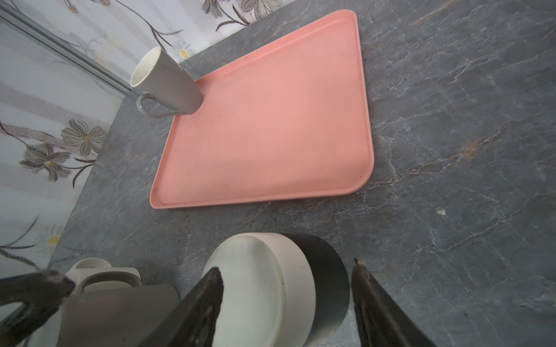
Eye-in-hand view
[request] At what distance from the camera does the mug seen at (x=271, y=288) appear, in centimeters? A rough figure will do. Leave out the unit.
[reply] 11
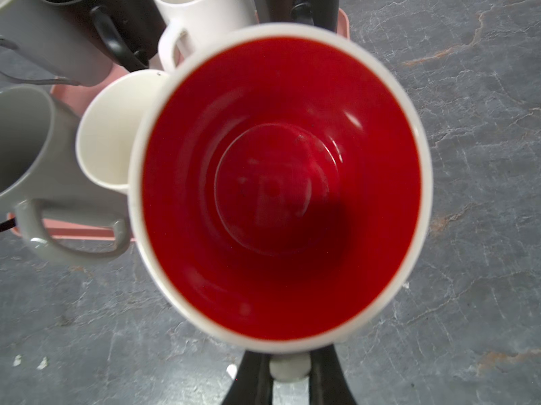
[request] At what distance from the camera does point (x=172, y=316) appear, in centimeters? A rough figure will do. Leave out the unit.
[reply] 23
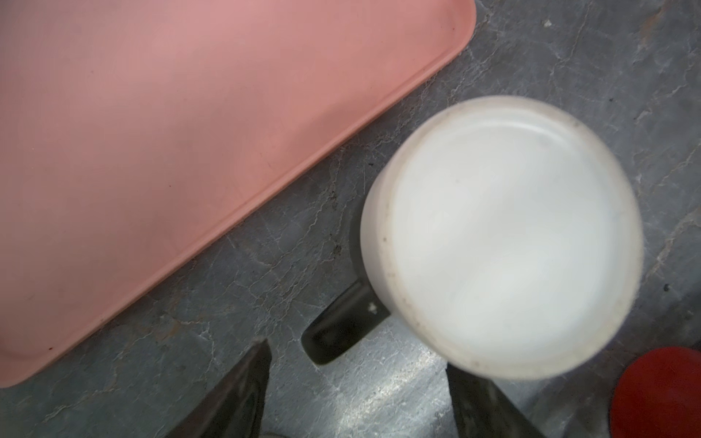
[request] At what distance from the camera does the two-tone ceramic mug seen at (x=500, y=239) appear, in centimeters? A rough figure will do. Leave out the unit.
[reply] 6
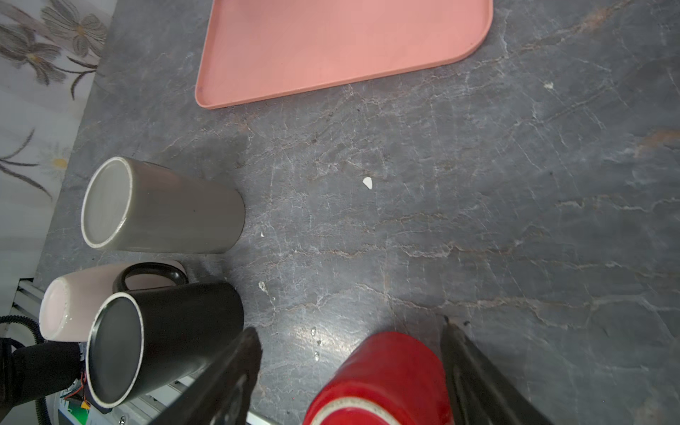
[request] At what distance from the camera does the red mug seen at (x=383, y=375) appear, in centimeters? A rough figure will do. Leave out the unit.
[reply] 14
